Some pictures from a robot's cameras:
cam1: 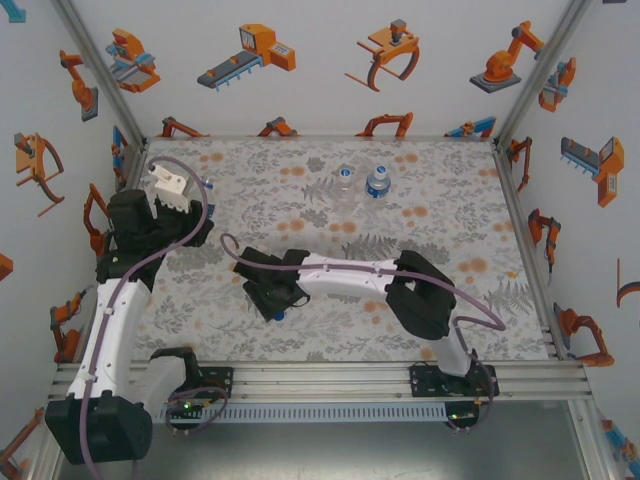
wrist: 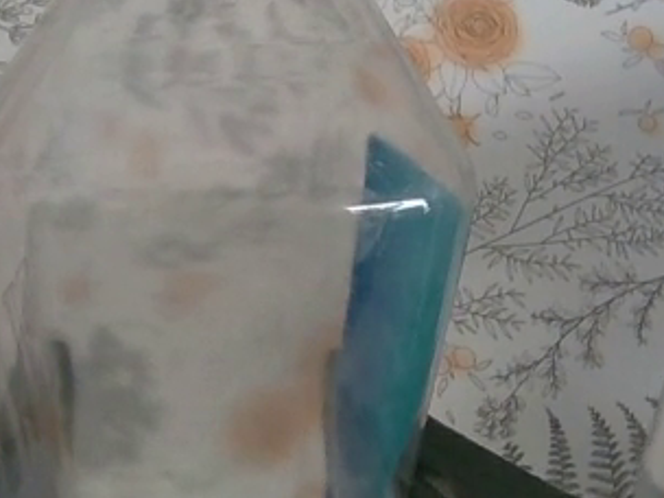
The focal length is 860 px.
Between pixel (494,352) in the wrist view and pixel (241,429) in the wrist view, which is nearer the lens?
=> Pixel (241,429) in the wrist view.
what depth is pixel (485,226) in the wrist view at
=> 389 millimeters.
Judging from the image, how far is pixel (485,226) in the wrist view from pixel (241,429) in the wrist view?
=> 319 millimeters.
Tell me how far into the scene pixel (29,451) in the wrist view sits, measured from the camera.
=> 82 millimeters.
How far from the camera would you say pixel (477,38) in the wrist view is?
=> 411 millimeters.
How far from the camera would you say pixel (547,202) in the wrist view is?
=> 397 millimeters.
